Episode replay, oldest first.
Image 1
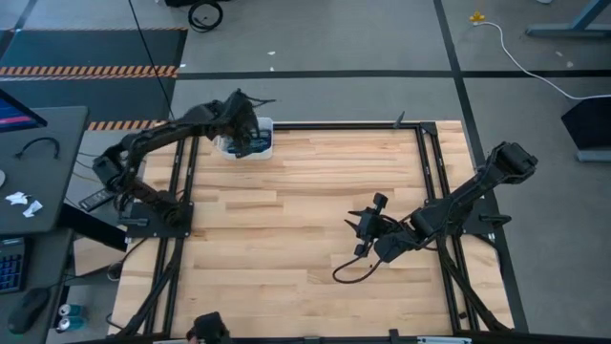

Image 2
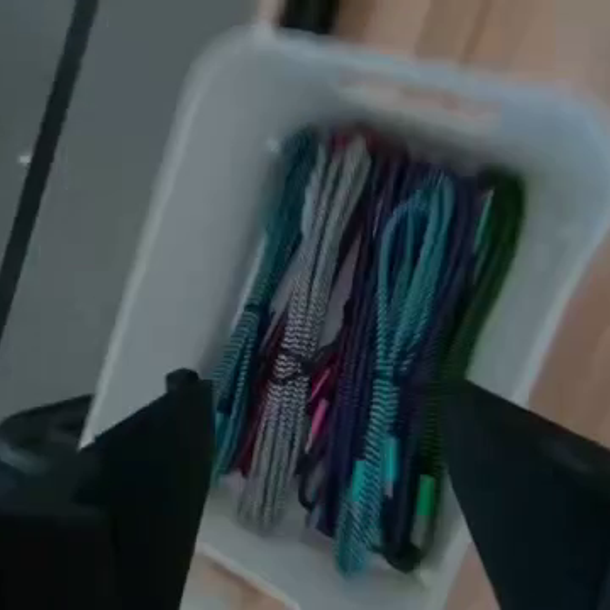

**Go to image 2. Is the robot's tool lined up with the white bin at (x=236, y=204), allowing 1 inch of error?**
No

